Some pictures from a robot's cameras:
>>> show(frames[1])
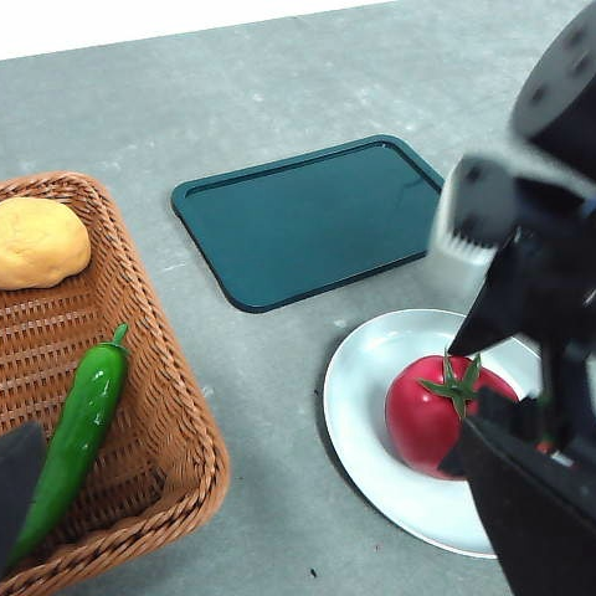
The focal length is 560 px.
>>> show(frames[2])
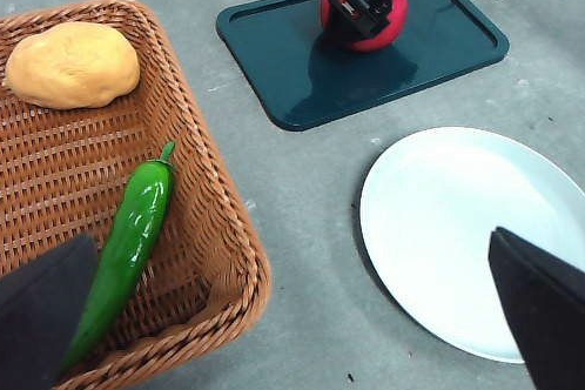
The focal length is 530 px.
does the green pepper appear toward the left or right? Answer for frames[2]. Left
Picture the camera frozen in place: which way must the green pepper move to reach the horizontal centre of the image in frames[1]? Right
